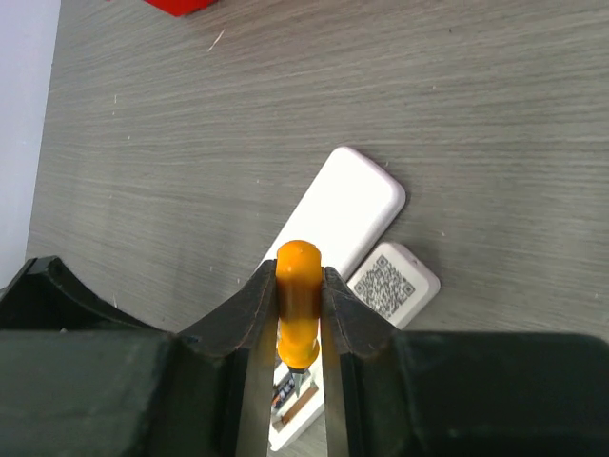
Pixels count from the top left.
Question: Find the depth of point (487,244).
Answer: 0.183 m

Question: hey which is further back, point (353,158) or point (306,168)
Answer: Point (306,168)

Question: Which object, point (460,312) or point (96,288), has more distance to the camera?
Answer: Point (96,288)

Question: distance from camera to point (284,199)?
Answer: 0.265 m

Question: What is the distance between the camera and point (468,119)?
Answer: 0.193 m

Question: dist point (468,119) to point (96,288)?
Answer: 0.428 m

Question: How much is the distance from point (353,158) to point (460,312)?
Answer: 0.100 m

